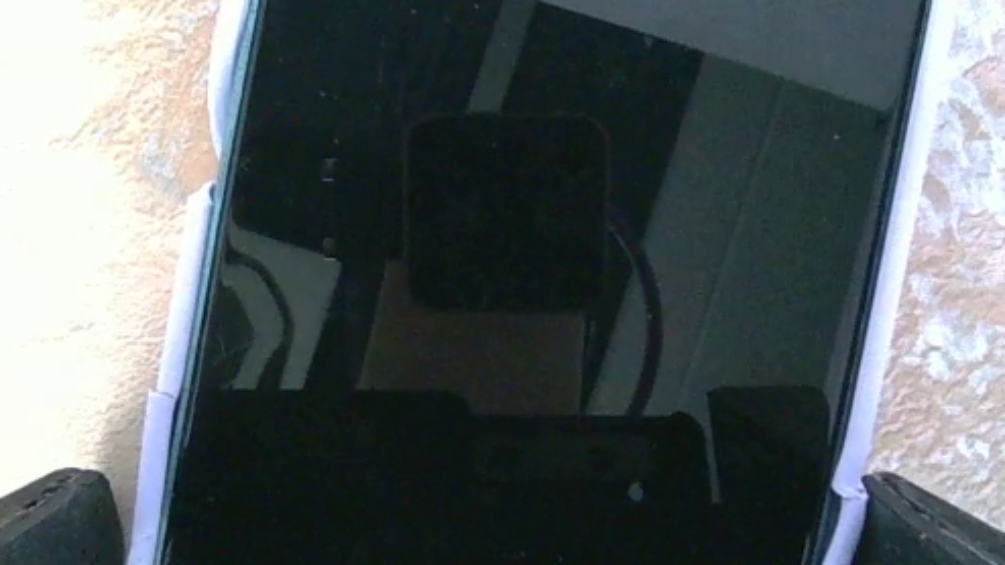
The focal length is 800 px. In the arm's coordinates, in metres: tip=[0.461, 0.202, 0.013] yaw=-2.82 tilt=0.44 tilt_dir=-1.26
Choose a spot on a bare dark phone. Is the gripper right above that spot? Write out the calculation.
Bare dark phone: at (560, 165)
Where the gripper would land: (473, 518)
Error right in the picture ≈ 0.009 m
Error up in the picture ≈ 0.042 m
Picture right, in the arm's axes = (cos(yaw), sin(yaw)) = (cos(-2.82), sin(-2.82)) = (-0.949, -0.316)
Picture up, in the arm's axes = (-sin(yaw), cos(yaw)) = (0.316, -0.949)
Move = error right * picture right + error up * picture up = 0.009 * (-0.949, -0.316) + 0.042 * (0.316, -0.949) = (0.005, -0.043) m
Target = tip + move = (0.461, 0.202) + (0.005, -0.043) = (0.466, 0.159) m
Distance to move = sqrt(0.005^2 + (-0.043)^2) = 0.043 m
Lined up (within 0.02 m)? 0.043 >= 0.02, so no
